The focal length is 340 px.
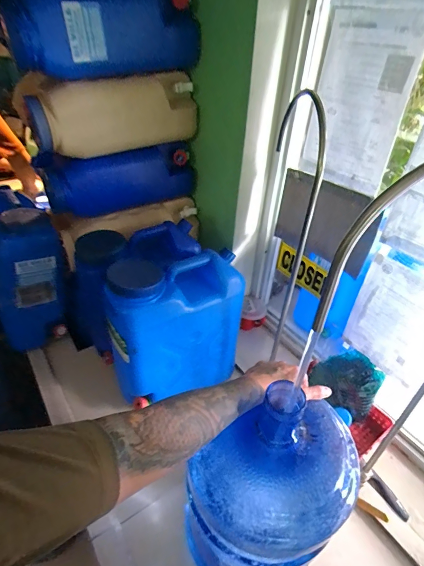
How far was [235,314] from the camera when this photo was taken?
2.799 feet

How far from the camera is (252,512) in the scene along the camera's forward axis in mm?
506

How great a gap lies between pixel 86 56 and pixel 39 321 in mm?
698

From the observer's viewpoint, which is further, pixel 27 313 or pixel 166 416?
pixel 27 313

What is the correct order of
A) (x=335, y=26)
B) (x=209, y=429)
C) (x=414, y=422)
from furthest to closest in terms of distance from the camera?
(x=414, y=422)
(x=335, y=26)
(x=209, y=429)

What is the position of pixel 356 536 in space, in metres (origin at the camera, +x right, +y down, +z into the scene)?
(0.308, 0.540, 0.735)

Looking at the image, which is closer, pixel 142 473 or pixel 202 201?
pixel 142 473

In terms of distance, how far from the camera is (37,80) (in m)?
0.756

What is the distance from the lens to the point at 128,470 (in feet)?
1.089

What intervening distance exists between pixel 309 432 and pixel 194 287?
387 mm

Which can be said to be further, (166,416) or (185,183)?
(185,183)

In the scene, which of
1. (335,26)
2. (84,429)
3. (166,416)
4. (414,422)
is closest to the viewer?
(84,429)

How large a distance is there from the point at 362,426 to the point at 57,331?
2.950 ft

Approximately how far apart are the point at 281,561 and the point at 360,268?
0.620m

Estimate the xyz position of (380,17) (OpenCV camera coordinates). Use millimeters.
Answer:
(326, -513, 666)

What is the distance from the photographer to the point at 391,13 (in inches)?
25.40

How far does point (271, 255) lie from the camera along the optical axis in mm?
1078

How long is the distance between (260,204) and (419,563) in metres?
0.887

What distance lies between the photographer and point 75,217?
935 mm

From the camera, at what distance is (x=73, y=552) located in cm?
114.4

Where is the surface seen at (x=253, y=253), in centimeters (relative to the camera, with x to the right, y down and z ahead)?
(12.9, -9.4, 107.9)

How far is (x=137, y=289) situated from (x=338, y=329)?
0.619 meters

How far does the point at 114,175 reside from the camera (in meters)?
0.884
